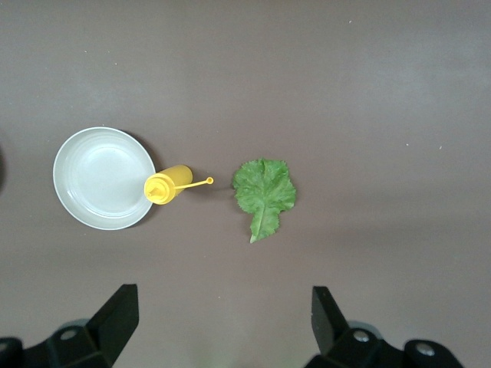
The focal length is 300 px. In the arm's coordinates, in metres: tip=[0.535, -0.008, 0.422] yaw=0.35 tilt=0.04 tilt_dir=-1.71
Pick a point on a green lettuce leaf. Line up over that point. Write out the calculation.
Green lettuce leaf: pixel (265, 189)
Spot straight below the gripper: (243, 183)
Offset right in the image ≈ 0.040 m
Offset up in the image ≈ -0.012 m
Image right, in the arm's axes = (cos(yaw), sin(yaw)) = (cos(0.35), sin(0.35)) = (0.939, 0.343)
Image up, in the arm's axes = (-sin(yaw), cos(yaw)) = (-0.343, 0.939)
Move = offset right · image right + offset up · image up = 0.040 · (0.939, 0.343) + (-0.012) · (-0.343, 0.939) = (0.042, 0.002) m
Goal = tip + move = (0.535, -0.008) + (0.042, 0.002) = (0.577, -0.006) m
Distance to move = √(0.042² + 0.002²) = 0.042 m
Lined up to begin with (within 0.02 m)? 0.042 ≥ 0.02, so no
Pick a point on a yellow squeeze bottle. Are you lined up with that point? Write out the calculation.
Yellow squeeze bottle: pixel (167, 183)
Spot straight below the gripper: (243, 183)
Offset right in the image ≈ -0.108 m
Offset up in the image ≈ 0.023 m
Image right, in the arm's axes = (cos(yaw), sin(yaw)) = (cos(0.35), sin(0.35)) = (0.939, 0.343)
Image up, in the arm's axes = (-sin(yaw), cos(yaw)) = (-0.343, 0.939)
Move = offset right · image right + offset up · image up = -0.108 · (0.939, 0.343) + 0.023 · (-0.343, 0.939) = (-0.109, -0.015) m
Goal = tip + move = (0.535, -0.008) + (-0.109, -0.015) = (0.426, -0.023) m
Distance to move = √((-0.109)² + (-0.015)²) = 0.110 m
Lined up (within 0.02 m)? 0.110 ≥ 0.02, so no
